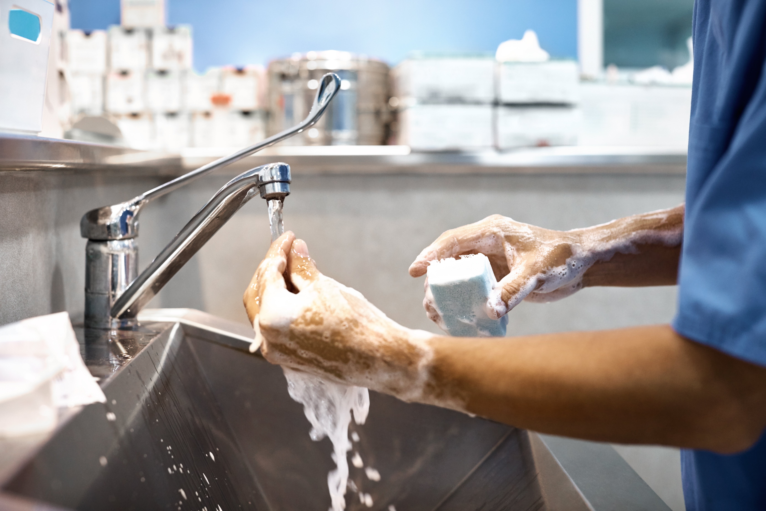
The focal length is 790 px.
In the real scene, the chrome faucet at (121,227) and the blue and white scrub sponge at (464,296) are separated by 34 centimeters, point to point.
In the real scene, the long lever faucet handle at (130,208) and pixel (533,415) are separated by 45 centimeters, point to point.
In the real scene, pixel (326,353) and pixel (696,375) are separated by 24 centimeters, point to point.
